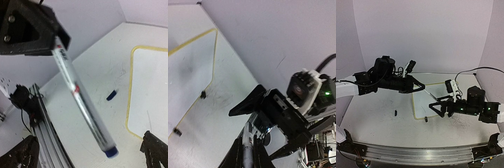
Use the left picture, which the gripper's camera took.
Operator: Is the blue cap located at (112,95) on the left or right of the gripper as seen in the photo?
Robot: right
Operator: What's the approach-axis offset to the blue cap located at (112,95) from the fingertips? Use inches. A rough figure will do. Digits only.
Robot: 12
